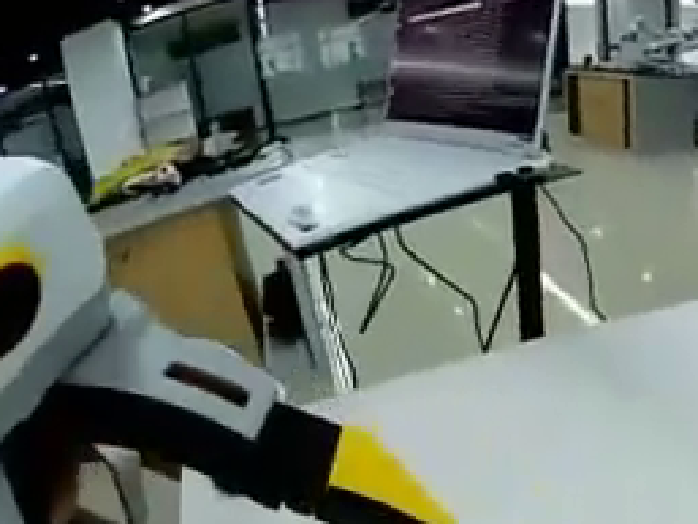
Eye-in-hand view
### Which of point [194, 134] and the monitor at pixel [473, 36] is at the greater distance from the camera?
Point [194, 134]

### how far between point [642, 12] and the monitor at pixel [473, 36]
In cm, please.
Approximately 594.5 cm

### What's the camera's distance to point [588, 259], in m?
Approximately 2.422 m

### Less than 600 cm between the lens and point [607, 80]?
Yes

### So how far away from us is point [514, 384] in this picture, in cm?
Approximately 45.6 cm

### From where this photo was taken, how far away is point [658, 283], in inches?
Approximately 83.4 in

